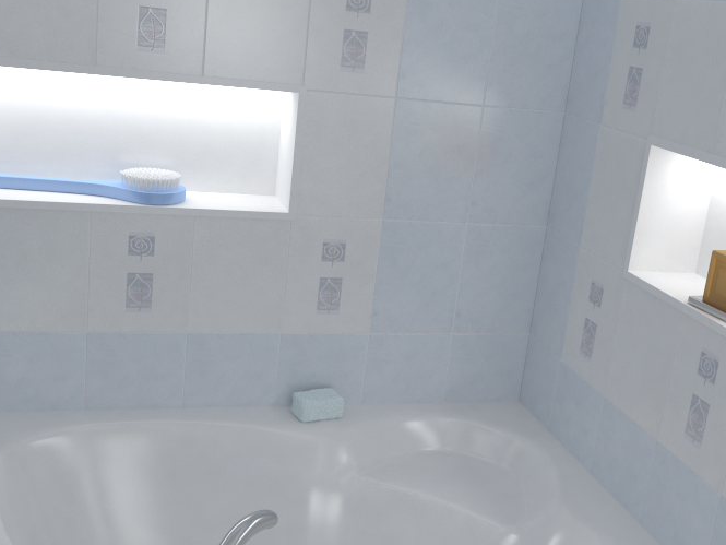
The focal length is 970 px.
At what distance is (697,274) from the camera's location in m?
2.41

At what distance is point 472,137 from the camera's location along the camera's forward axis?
266 centimetres

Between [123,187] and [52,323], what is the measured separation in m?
0.39

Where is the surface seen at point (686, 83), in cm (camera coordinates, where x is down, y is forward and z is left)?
(-43, 215, -73)

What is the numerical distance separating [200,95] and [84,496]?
1.08 meters

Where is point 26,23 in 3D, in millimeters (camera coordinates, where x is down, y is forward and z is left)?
(-578, 2292, 778)

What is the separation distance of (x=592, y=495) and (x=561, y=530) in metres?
0.17

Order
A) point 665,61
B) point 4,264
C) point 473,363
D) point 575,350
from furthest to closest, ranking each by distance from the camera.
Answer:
point 473,363 > point 575,350 > point 4,264 > point 665,61

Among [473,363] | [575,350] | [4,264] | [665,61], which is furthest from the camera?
[473,363]

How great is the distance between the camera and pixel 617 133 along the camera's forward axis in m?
2.44

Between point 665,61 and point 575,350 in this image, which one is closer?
point 665,61

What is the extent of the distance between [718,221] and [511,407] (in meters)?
0.89

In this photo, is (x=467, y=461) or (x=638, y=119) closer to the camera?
(x=638, y=119)

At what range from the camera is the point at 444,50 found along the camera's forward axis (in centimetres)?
257

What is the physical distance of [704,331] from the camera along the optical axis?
207cm

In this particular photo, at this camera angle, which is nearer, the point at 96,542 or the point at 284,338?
the point at 96,542

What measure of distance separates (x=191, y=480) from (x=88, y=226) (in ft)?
2.34

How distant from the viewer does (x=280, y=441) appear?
2604 mm

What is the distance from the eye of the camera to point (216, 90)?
263 centimetres

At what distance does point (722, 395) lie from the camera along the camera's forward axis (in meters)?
2.01

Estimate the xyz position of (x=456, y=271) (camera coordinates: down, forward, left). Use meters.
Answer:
(0.00, 2.77, -0.27)

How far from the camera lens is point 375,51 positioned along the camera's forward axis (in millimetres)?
2521

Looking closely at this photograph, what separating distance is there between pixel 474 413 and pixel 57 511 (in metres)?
1.16
